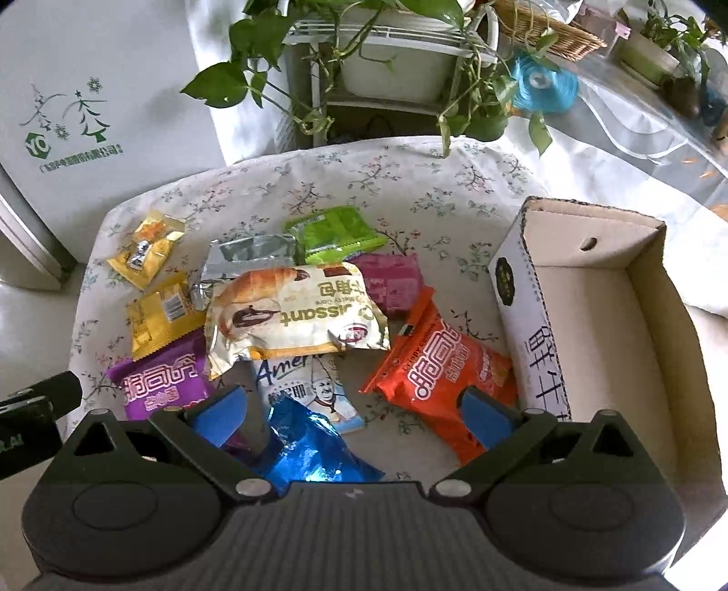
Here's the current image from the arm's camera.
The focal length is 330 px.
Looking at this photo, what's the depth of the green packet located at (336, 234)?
About 28.2 centimetres.
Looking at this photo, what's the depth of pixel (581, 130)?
About 35.6 centimetres.
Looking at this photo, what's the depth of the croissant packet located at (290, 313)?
About 20.9 centimetres.
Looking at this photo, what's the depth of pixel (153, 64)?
About 23.1 centimetres.
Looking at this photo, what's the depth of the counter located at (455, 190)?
About 35.2 centimetres.
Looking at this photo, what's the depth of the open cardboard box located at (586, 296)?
About 26.8 centimetres.
